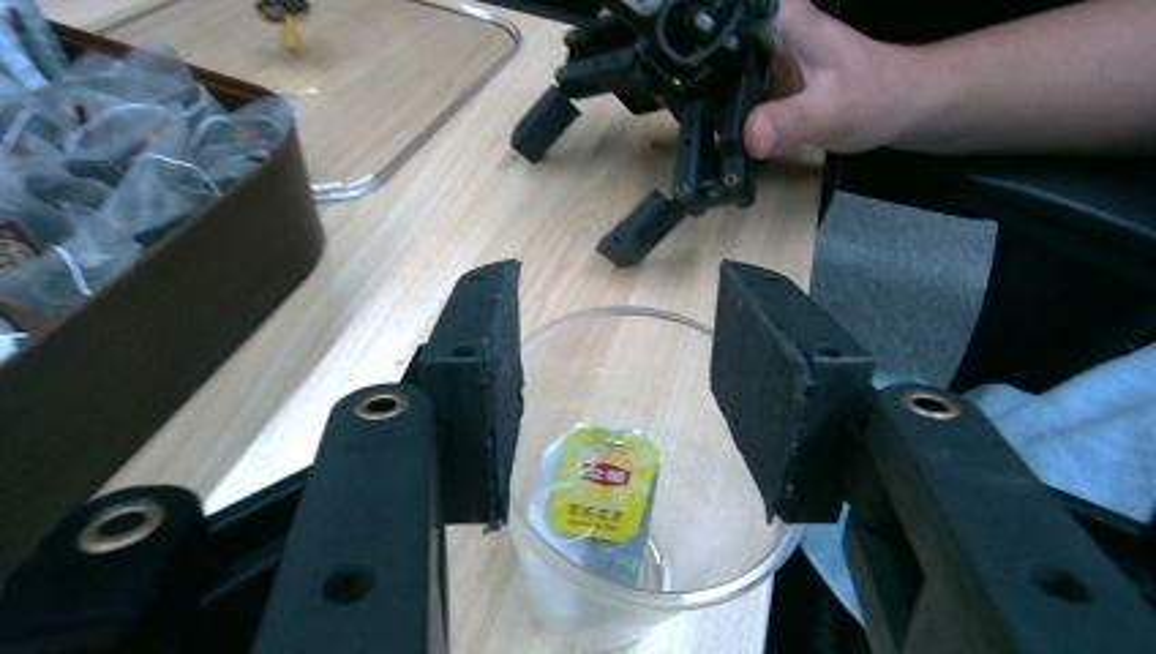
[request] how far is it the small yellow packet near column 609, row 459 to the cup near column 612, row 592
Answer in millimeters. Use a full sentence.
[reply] The distance from the small yellow packet near column 609, row 459 to the cup near column 612, row 592 is 61 mm.
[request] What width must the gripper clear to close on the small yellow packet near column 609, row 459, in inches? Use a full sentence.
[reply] The breadth of the small yellow packet near column 609, row 459 is about 1.1 in.
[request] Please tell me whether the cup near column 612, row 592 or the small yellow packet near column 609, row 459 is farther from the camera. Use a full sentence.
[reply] Of the pair the cup near column 612, row 592 and the small yellow packet near column 609, row 459, the one farther out is the small yellow packet.
